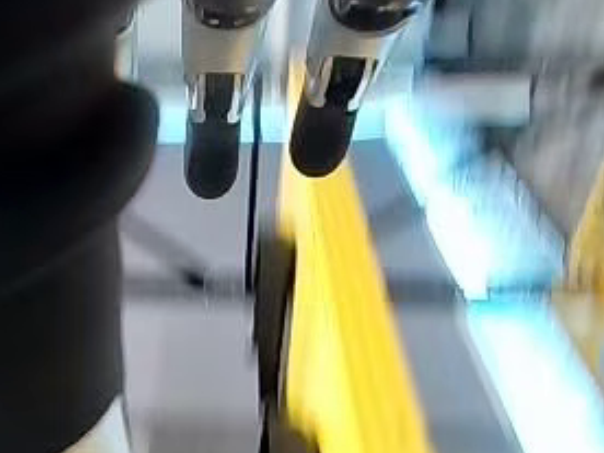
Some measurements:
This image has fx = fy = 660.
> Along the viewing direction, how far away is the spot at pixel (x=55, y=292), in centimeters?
7.1 cm
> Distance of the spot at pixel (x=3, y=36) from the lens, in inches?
2.0 in
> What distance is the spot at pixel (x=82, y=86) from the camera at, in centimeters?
6.0 cm
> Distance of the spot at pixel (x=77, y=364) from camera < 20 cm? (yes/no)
yes
